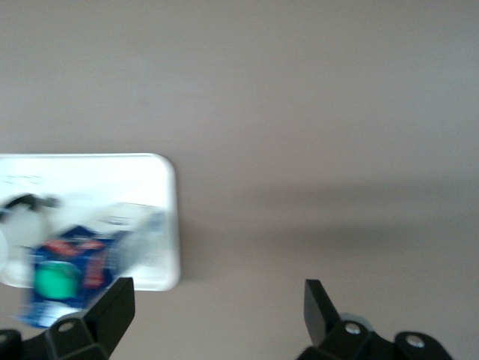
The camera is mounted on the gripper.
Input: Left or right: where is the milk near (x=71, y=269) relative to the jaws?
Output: left
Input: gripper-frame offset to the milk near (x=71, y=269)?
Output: left 143 mm, then down 31 mm, then forward 95 mm
